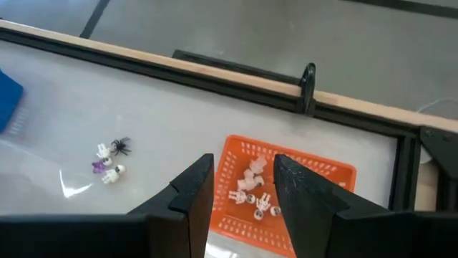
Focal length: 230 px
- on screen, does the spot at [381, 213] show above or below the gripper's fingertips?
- Below.
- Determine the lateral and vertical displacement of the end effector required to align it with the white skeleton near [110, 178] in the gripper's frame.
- 181mm to the left, 132mm down.
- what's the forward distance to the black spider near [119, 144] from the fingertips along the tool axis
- 228mm.
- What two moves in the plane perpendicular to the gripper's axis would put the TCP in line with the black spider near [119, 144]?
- 175mm to the left, 93mm down.
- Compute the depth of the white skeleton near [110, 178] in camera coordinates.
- 338mm.
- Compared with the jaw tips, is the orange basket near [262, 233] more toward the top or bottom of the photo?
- Bottom.
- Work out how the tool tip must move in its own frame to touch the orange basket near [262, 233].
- 34mm to the right, 169mm down, 130mm forward.
